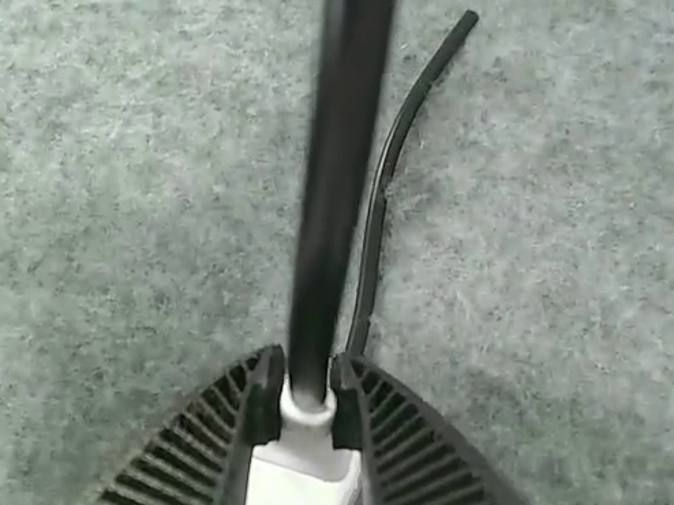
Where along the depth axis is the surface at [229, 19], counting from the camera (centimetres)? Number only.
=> 23.1
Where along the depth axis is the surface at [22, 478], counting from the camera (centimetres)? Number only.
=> 18.1
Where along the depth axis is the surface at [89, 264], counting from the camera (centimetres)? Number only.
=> 20.5
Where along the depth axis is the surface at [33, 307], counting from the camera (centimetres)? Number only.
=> 20.2
